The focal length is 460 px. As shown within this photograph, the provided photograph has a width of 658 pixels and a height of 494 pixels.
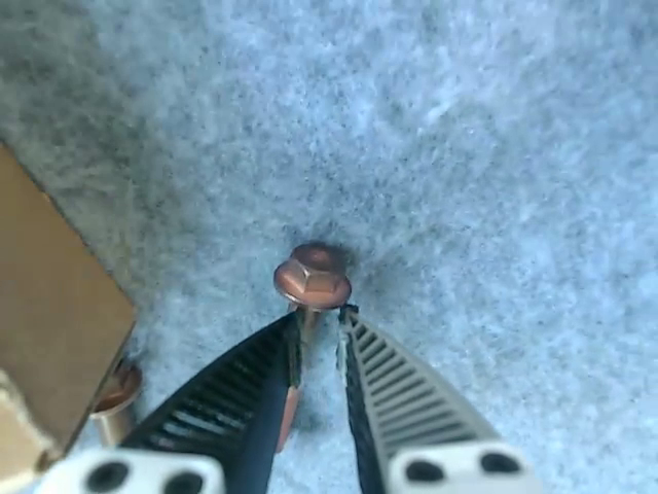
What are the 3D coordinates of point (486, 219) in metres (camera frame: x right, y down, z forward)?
(0.042, -0.007, 0.124)

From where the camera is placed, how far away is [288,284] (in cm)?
11.7

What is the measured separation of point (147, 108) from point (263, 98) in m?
0.027

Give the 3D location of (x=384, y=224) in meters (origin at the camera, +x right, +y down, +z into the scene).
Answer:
(0.015, -0.006, 0.124)

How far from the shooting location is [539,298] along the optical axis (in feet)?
0.450

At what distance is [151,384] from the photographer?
5.77 inches

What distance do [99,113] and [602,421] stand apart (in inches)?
7.21

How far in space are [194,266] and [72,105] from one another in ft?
0.159

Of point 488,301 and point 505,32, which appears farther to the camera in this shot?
point 488,301

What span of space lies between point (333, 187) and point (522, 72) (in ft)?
0.169

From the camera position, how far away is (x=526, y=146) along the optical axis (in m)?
0.116

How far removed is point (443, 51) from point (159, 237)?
3.31 inches

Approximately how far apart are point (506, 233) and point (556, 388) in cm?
6.4

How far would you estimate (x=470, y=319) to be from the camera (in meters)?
0.140

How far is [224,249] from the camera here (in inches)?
4.95

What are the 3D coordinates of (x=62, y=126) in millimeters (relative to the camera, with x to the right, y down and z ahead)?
(-63, -28, 109)

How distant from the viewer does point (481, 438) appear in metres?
0.081

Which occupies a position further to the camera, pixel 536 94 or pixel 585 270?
pixel 585 270

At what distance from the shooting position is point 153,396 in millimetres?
149

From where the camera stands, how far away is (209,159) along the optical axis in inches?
4.49

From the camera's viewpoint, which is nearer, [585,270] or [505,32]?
[505,32]
